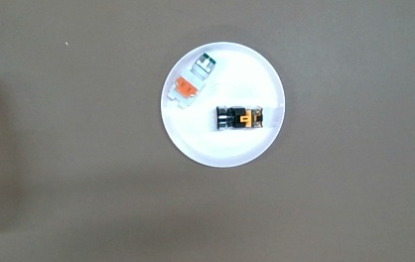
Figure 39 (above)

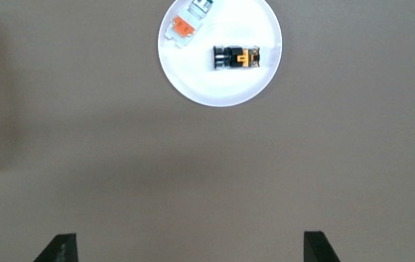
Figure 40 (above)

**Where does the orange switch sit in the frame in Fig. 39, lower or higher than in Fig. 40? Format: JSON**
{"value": "lower"}

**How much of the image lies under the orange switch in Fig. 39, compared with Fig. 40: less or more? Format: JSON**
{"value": "less"}

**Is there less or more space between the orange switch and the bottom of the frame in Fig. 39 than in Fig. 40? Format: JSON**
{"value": "less"}

